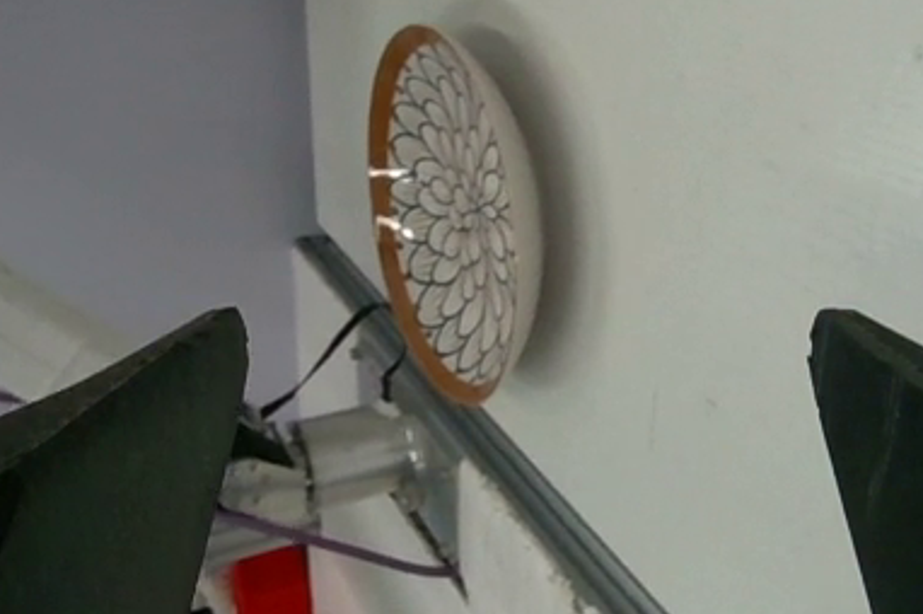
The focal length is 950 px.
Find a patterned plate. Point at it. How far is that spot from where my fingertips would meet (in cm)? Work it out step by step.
Where the fingertips would meet: pixel (523, 335), depth: about 14.9 cm
Patterned plate: pixel (453, 180), depth: about 54.1 cm
Ahead = object depth - fingertip depth = 54.1 - 14.9 = 39.2 cm
Right of the fingertips: about -4.5 cm
Down from the fingertips: about -2.6 cm
Straight-line distance = sqrt(ahead^2 + right^2 + down^2) = sqrt(39.2^2 + (-4.5)^2 + (-2.6)^2) = 39.5 cm
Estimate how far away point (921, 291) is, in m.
0.270
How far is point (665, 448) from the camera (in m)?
0.399
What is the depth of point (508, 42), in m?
0.478
